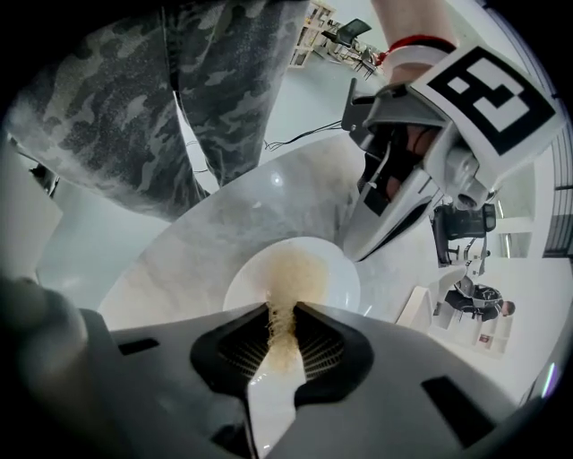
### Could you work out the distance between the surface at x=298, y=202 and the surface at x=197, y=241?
10.6 cm

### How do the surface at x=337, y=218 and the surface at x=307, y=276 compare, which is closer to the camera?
the surface at x=307, y=276

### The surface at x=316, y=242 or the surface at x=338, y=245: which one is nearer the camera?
the surface at x=316, y=242

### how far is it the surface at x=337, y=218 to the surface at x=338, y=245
3.2 cm

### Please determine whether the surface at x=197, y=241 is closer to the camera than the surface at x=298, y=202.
yes

